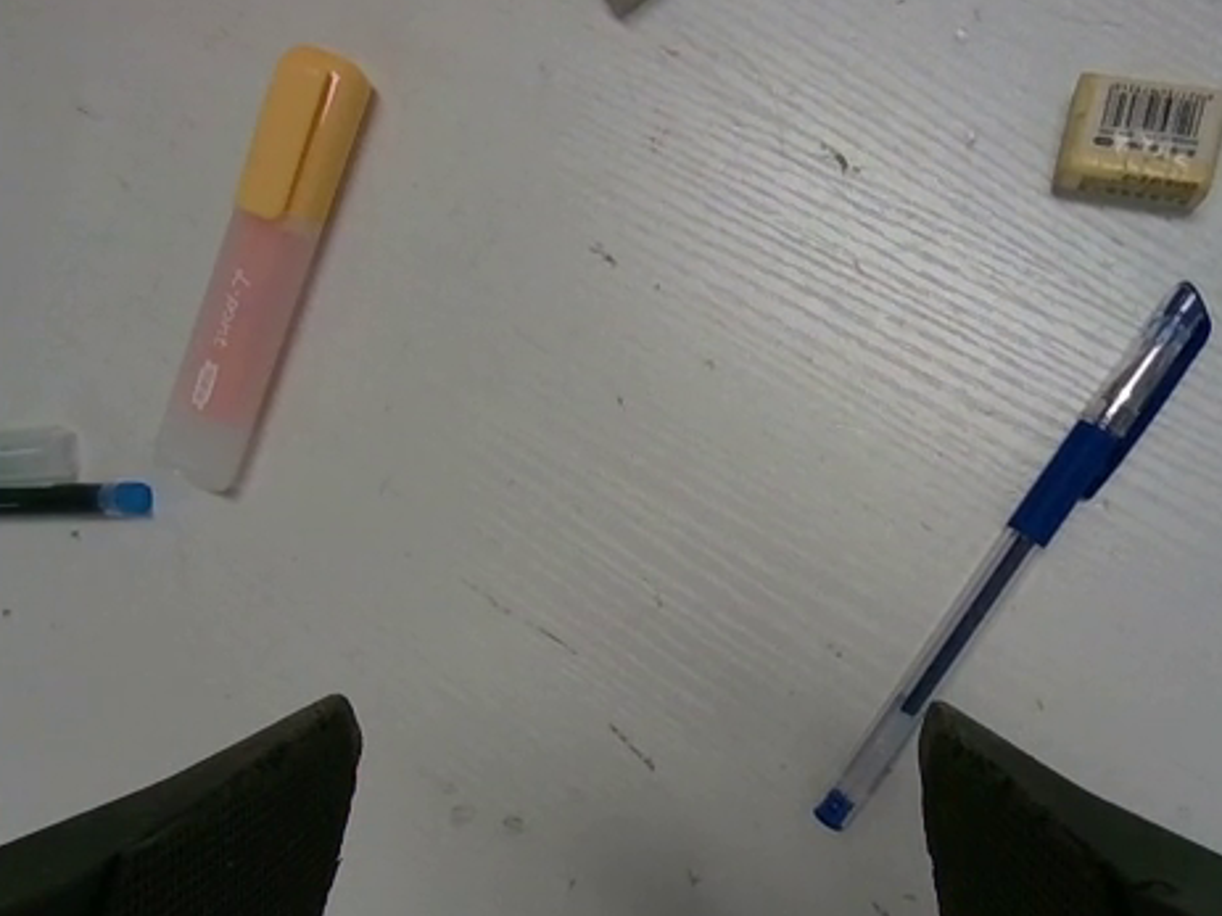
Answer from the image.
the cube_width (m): 0.032
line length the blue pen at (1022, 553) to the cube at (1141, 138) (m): 0.093
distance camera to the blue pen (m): 0.242
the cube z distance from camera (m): 0.221
